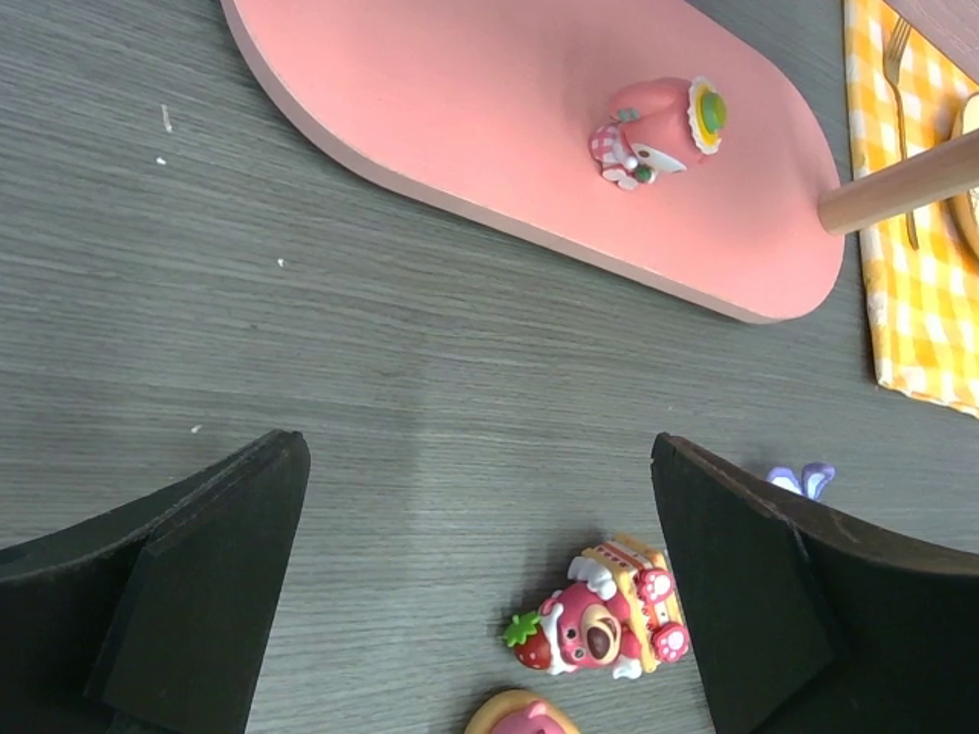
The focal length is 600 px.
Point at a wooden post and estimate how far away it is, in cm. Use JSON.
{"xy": [943, 172], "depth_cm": 33.1}
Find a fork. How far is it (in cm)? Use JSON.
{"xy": [895, 46], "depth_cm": 53.7}
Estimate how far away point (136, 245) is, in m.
0.215
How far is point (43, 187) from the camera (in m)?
0.203
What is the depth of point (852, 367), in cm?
43.5
